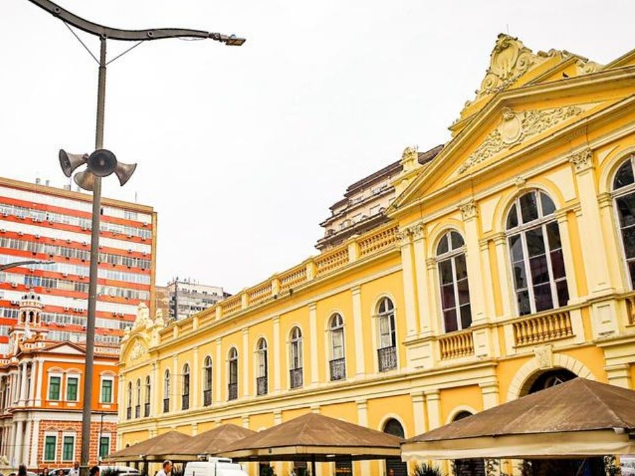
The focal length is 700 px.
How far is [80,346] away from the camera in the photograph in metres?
59.6

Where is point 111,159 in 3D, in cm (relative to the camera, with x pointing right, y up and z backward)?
(-258, 98, -866)

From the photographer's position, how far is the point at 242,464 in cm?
2713

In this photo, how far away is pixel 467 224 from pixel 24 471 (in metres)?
11.8

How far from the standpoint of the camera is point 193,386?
3216cm

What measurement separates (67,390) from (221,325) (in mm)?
34121

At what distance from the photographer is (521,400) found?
11454 millimetres

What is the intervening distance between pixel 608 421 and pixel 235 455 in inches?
442

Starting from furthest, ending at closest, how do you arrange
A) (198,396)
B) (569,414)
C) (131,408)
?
(131,408) > (198,396) > (569,414)

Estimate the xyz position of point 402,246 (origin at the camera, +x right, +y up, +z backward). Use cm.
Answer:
(239, -23, -2001)

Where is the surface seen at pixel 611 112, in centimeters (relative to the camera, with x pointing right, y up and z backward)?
(596, 255, -1461)

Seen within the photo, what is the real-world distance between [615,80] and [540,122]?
1963 mm

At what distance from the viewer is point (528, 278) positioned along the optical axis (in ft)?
53.3

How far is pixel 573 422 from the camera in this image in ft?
31.8

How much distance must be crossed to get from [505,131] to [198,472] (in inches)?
491

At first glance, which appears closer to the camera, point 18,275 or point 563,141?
point 563,141

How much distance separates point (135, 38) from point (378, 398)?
14.1 meters

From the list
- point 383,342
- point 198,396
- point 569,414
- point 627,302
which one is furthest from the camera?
point 198,396

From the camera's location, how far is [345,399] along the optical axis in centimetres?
2180

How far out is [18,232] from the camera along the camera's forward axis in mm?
74954

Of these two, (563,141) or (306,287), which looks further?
(306,287)

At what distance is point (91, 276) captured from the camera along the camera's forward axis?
812 cm

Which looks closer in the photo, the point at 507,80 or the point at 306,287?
the point at 507,80
